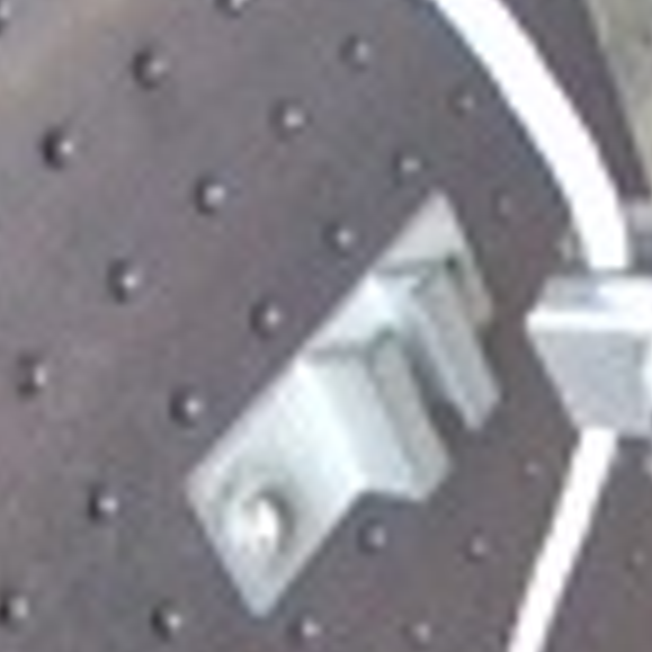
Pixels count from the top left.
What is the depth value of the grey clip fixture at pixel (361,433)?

21.1 cm

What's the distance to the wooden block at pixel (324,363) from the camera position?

I can't see the wooden block here.

